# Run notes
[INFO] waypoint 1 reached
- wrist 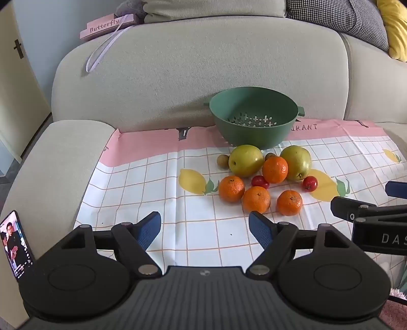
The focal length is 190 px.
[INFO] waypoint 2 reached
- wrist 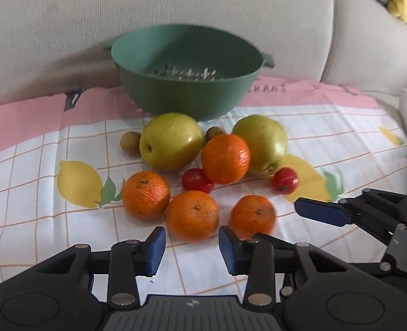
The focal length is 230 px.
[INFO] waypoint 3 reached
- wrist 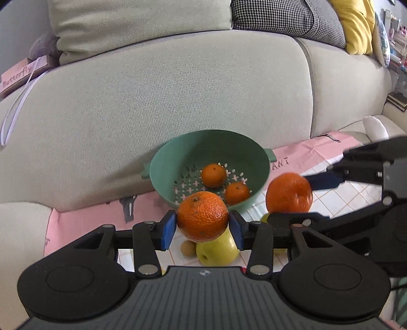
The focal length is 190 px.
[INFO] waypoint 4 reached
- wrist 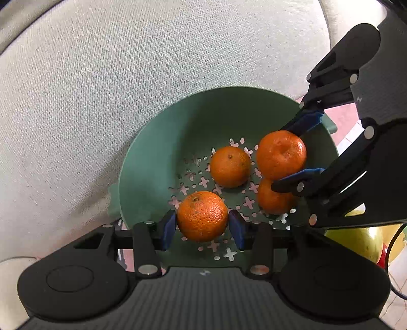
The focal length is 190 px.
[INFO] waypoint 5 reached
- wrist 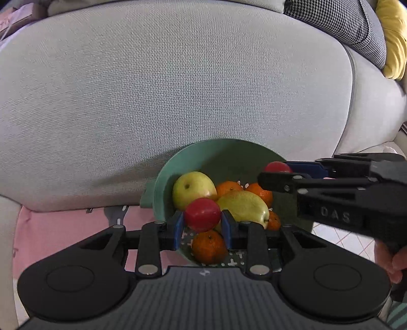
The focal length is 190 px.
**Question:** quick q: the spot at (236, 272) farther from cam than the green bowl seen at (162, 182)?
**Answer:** No.

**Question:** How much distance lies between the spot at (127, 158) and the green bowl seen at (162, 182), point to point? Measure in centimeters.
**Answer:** About 6.5 centimeters.

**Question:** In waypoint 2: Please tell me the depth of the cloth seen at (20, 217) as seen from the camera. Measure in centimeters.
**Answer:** About 18.1 centimeters.

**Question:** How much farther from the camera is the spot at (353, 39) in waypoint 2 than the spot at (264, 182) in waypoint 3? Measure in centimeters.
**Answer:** 18.0 centimeters.

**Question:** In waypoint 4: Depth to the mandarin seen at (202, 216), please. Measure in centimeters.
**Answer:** About 13.2 centimeters.

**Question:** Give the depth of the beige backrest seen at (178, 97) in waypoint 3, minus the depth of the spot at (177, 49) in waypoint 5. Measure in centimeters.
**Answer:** 14.2 centimeters.

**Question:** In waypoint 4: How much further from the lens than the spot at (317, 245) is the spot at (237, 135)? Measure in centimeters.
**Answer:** About 16.7 centimeters.

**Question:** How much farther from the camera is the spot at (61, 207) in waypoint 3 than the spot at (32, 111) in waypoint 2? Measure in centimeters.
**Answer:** 6.4 centimeters.

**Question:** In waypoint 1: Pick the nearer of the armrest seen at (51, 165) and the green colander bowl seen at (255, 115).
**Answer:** The armrest.

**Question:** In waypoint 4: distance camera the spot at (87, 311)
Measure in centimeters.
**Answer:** About 3.5 centimeters.

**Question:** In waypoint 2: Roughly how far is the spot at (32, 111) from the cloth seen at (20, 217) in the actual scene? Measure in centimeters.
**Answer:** About 17.8 centimeters.

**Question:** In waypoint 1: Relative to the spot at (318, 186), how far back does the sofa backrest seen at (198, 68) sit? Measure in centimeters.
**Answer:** About 10.0 centimeters.

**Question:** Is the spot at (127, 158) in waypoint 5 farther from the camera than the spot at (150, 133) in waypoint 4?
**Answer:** Yes.

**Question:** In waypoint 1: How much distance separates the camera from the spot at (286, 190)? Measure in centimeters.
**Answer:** About 29.3 centimeters.

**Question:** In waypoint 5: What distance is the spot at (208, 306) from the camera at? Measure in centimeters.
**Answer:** About 4.4 centimeters.

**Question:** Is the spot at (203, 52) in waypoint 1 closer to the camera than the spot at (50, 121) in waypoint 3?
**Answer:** No.

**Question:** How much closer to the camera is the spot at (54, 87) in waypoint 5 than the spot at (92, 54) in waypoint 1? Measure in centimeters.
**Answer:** 21.9 centimeters.

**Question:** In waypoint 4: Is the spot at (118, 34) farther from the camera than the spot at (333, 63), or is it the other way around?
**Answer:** The spot at (118, 34).

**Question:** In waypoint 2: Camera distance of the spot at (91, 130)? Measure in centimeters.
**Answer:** About 25.8 centimeters.

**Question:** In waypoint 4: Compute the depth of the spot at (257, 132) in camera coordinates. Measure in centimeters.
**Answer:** About 22.8 centimeters.

